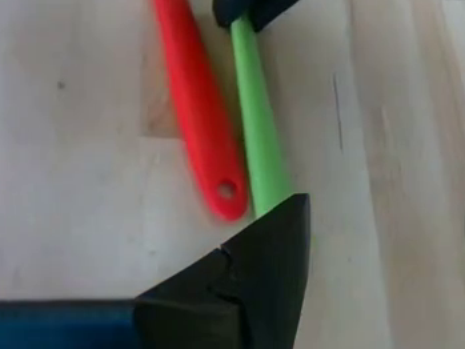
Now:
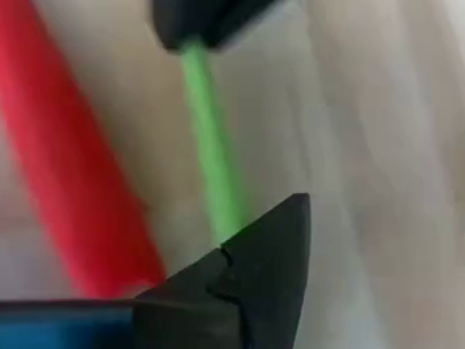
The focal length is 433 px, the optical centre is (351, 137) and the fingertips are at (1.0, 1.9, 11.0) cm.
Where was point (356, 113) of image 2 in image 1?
[380, 120]
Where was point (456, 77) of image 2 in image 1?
[459, 109]
